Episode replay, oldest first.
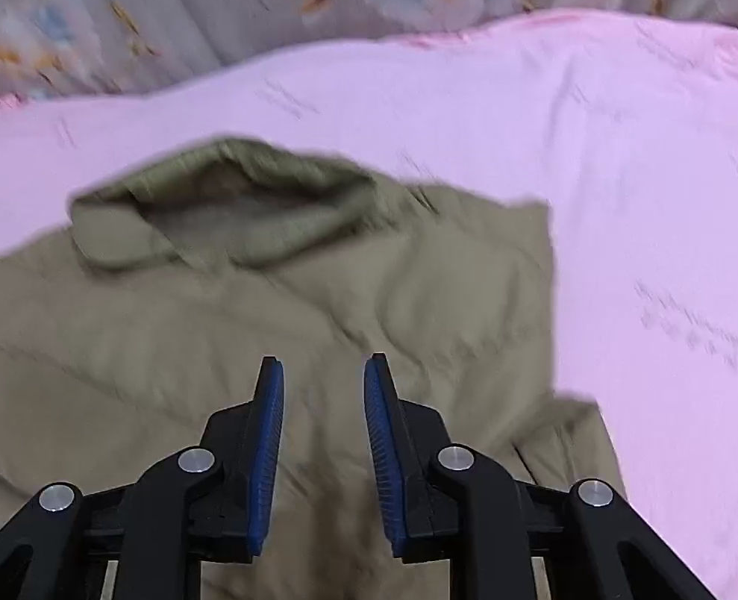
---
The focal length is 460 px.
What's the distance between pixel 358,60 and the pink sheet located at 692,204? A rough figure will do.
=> They're about 42 cm apart.
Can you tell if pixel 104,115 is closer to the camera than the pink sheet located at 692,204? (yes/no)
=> no
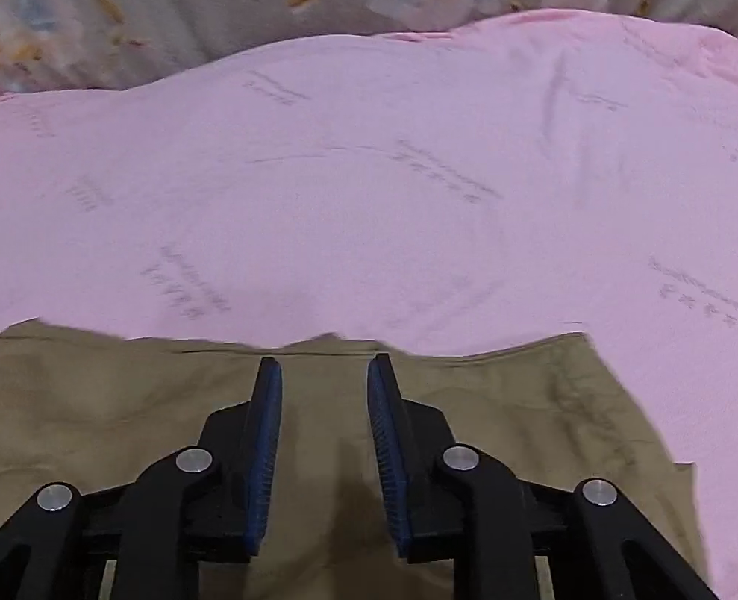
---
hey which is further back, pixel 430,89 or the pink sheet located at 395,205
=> Pixel 430,89 is farther.
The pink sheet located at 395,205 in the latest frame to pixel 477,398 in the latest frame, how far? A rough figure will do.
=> Close to 21 cm.
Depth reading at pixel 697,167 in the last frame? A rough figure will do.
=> 34 cm or so.
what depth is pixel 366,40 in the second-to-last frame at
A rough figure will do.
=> Somewhere near 57 cm.
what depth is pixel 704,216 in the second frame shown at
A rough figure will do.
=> Roughly 30 cm.
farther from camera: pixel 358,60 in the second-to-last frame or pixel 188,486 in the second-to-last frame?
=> The more distant is pixel 358,60 in the second-to-last frame.
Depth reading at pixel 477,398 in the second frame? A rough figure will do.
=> Approximately 16 cm.
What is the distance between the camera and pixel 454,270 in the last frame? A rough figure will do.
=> The depth is 29 cm.
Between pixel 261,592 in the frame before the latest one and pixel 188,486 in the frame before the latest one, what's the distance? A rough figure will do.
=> Roughly 13 cm in a straight line.
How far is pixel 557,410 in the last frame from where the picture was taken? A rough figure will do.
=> Pixel 557,410 in the last frame sits about 16 cm away.
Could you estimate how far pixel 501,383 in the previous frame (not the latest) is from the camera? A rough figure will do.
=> That's 22 cm.
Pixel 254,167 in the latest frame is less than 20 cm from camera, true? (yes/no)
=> no
